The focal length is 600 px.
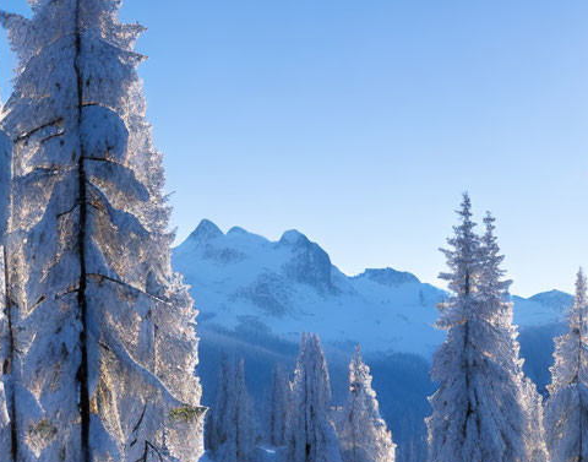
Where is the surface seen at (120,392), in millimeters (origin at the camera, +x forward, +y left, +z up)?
(13154, 3773, -3579)

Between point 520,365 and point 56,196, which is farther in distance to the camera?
point 520,365

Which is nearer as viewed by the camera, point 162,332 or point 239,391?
point 162,332

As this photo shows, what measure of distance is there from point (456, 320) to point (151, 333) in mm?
11215

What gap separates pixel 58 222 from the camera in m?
13.1

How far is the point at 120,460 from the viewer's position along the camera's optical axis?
13.0m

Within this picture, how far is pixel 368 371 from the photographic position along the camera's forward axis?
44317mm

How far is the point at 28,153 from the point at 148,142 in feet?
23.3

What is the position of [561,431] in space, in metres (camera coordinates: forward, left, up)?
(22.13, -10.60, -7.94)

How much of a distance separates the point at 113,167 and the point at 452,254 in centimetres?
1330

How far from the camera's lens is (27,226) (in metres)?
14.3

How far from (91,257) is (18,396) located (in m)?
7.45

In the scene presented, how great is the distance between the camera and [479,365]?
68.0 feet

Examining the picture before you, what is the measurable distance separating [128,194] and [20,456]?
10804mm

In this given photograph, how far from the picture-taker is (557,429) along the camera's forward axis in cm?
2224

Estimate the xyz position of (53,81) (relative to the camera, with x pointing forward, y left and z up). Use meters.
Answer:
(13.29, 4.95, 3.04)

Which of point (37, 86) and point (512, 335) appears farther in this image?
point (512, 335)

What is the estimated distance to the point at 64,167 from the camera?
522 inches

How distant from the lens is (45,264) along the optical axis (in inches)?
511

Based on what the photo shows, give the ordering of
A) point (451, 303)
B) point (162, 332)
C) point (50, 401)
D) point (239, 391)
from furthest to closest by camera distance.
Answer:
1. point (239, 391)
2. point (451, 303)
3. point (162, 332)
4. point (50, 401)

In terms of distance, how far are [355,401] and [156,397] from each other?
33281mm

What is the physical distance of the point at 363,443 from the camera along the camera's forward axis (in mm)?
43026

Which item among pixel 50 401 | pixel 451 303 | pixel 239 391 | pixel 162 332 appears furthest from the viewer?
pixel 239 391
